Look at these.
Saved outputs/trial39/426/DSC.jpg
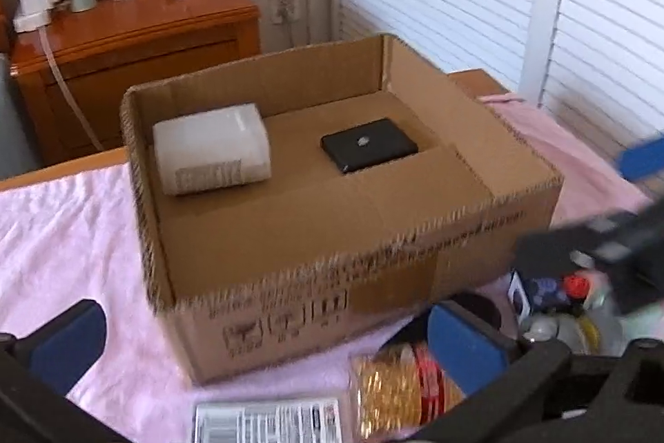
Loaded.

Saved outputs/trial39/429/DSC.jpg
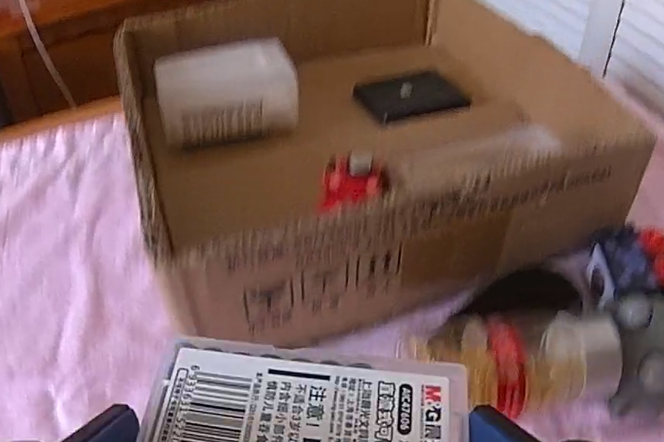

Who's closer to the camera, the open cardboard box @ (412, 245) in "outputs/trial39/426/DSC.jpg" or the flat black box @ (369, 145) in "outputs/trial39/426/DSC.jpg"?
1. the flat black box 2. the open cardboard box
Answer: 2
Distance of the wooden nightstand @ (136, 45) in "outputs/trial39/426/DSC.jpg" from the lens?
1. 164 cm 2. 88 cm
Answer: 2
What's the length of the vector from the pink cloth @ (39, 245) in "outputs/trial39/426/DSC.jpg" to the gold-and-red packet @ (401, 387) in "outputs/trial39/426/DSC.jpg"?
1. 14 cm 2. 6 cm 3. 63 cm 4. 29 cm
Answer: 4
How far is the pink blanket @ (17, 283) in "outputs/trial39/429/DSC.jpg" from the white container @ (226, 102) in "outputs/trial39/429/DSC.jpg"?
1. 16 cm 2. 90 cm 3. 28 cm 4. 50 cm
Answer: 1
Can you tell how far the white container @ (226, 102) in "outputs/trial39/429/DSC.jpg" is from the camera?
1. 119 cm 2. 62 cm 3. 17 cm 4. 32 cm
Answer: 4
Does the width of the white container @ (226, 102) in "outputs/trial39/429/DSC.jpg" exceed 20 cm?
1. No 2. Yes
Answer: 1
